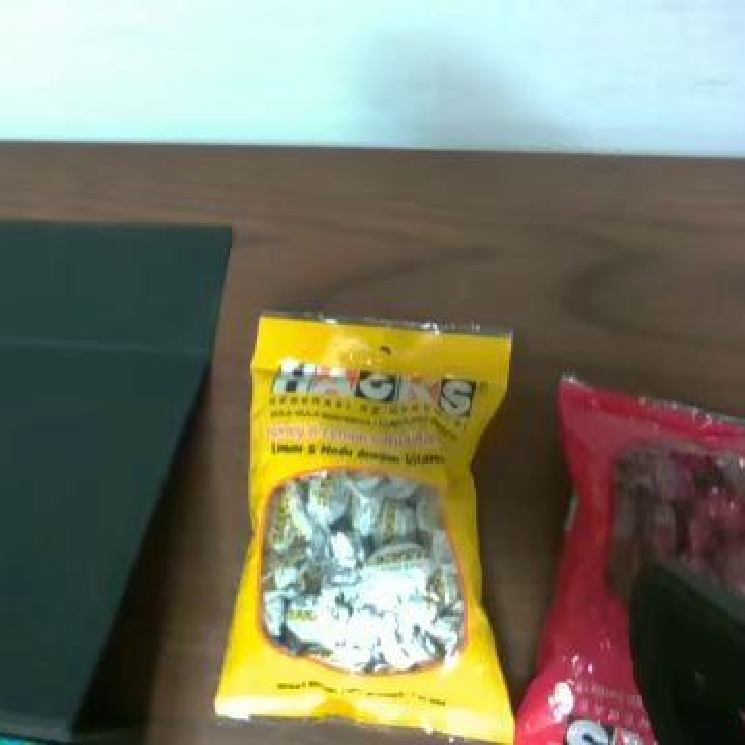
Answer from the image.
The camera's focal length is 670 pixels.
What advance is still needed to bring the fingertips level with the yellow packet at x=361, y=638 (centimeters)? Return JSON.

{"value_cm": 11.6}

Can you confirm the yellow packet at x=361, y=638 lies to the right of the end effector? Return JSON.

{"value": true}

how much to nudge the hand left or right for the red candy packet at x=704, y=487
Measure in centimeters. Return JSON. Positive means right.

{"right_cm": 16.0}

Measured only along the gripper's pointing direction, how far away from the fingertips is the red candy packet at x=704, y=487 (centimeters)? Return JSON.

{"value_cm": 14.7}

